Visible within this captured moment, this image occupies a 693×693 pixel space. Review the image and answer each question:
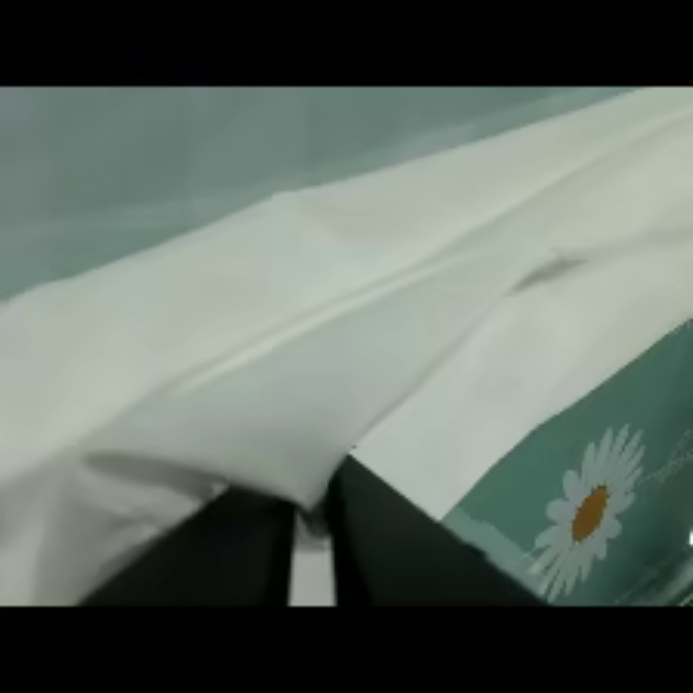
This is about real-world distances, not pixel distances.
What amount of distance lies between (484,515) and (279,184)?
0.706 ft

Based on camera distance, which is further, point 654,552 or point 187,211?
point 654,552

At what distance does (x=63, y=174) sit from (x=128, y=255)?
2.7 cm

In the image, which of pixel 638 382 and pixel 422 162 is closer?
pixel 422 162

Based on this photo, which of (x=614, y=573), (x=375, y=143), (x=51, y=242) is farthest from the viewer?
(x=614, y=573)

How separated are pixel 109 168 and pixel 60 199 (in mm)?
15

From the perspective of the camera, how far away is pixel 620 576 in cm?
52.8

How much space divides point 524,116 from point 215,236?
14.2cm

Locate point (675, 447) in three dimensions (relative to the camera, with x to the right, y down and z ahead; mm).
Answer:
(244, 61, 512)

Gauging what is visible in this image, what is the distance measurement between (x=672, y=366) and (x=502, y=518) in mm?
167

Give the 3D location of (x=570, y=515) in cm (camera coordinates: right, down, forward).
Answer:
(14.6, 9.2, 43.6)

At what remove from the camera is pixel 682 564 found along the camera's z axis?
0.616 metres

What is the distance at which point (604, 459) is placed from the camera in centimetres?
44.2

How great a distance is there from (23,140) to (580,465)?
34.8 centimetres

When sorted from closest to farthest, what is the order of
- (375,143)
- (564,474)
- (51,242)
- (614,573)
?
(51,242), (375,143), (564,474), (614,573)

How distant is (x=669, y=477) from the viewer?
1.722 ft

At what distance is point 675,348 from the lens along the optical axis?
17.90 inches

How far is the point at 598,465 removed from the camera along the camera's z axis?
0.438 metres

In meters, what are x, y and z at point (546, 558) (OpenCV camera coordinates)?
(0.130, 0.117, 0.434)

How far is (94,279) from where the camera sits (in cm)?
20.3

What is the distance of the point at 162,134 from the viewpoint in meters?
0.194

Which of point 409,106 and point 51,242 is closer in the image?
point 51,242

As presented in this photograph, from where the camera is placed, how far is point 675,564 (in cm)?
60.4
